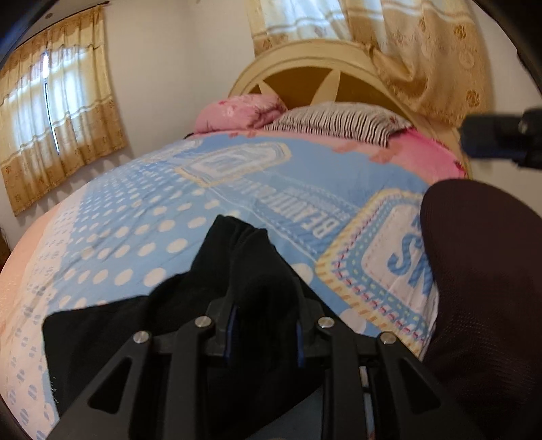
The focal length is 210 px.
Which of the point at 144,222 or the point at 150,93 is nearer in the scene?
the point at 144,222

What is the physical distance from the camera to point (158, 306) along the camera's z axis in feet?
0.570

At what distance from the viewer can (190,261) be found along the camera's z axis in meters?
0.243

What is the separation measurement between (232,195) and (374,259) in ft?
0.883

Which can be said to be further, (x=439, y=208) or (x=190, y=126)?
(x=190, y=126)

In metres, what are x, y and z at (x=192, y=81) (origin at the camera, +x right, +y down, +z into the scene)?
(-0.829, -1.712, 1.826)

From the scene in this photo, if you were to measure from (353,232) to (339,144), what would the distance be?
461mm

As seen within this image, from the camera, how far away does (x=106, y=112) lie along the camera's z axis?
1.345 metres

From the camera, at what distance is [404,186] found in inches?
13.45

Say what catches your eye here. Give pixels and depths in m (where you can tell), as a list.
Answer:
- black pants (111, 325)
- blue dotted bedspread (237, 189): 0.402 m

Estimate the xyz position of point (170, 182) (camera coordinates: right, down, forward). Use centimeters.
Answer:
(-25.8, -13.2, 51.7)

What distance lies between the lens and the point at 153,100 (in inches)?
65.51

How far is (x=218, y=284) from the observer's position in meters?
0.186

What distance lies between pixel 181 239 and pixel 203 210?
0.265ft

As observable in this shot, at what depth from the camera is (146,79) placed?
1490 millimetres

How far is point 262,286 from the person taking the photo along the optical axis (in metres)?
0.104

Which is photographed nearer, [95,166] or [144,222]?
[144,222]

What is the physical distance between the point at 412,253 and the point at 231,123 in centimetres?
109.5
